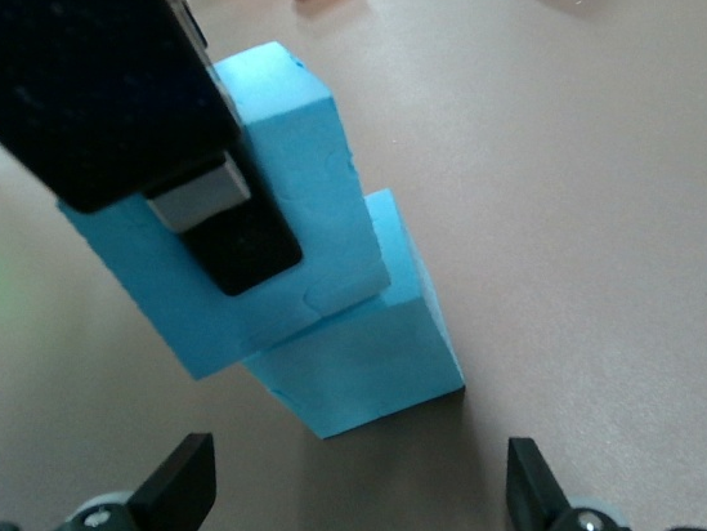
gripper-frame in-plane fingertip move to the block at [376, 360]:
right by 3 millimetres, up by 26 millimetres
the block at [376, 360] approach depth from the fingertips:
11 millimetres
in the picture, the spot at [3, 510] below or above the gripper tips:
below
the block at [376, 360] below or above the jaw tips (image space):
above
